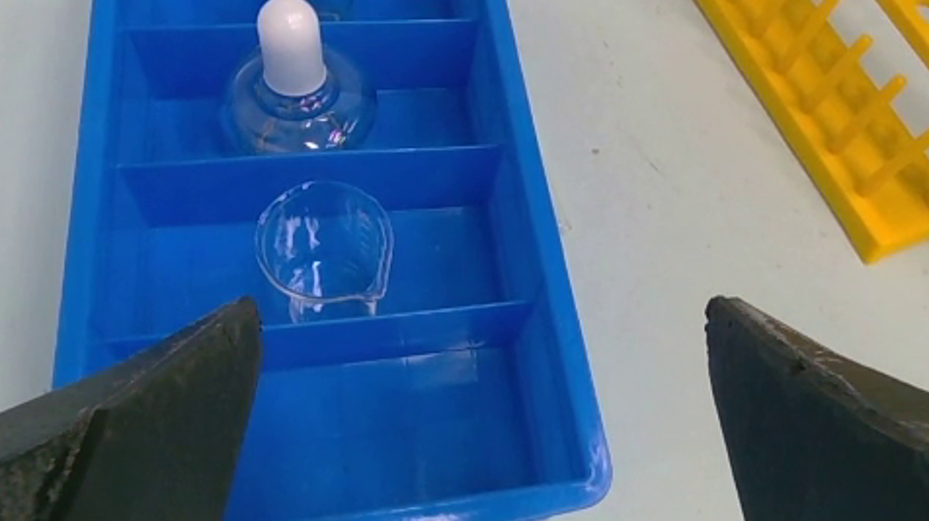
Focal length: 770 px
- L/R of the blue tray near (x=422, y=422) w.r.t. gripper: Left
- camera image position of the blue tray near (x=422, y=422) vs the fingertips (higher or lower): Lower
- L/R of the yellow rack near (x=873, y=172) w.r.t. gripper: Right
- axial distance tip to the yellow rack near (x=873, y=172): 9.4 inches
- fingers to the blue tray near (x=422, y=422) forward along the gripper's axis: 3.1 inches
